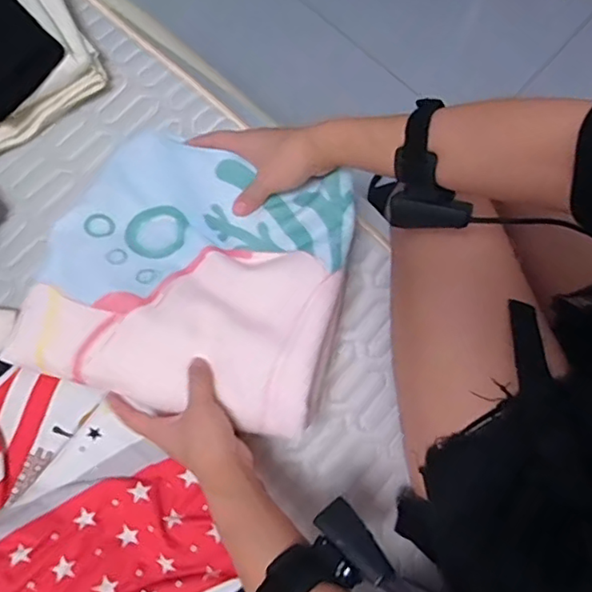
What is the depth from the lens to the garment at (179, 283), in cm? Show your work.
Edge pixels: (45, 256), (336, 321)
Real size across the line of sight ≈ 29.4 cm
Apparent size = sqrt((336 - 45)^2 + (321 - 256)^2) = 298 px
Focal length ≈ 570 px
Distance = focal length * real size / apparent size = 570 * 29.4 / 298 = 56.2 cm
